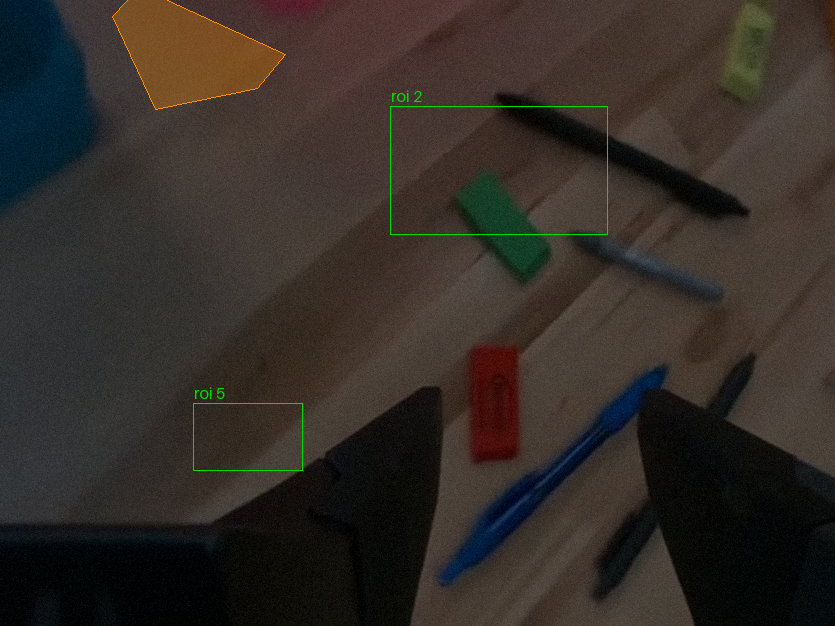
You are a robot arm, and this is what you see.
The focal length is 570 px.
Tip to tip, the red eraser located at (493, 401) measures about 0.051 metres.
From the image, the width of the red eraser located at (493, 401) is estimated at 0.022 metres.
